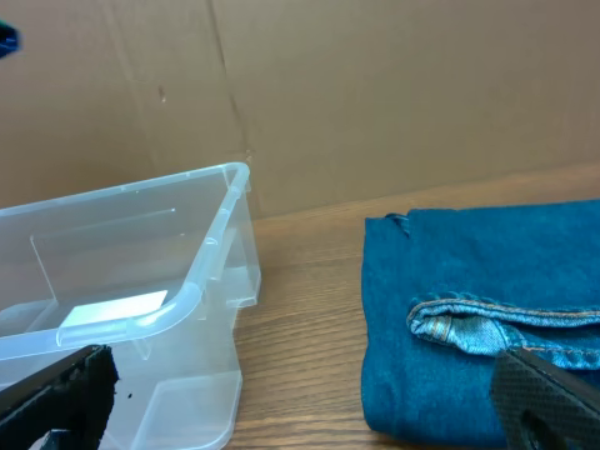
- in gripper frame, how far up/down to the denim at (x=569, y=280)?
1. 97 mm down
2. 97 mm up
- 1. 97 mm down
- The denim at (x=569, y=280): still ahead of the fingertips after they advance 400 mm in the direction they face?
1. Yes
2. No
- 2. No
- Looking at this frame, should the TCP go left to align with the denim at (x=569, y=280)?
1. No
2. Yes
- 1. No
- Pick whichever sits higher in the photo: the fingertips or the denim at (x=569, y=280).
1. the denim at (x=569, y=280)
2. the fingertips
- 1. the denim at (x=569, y=280)
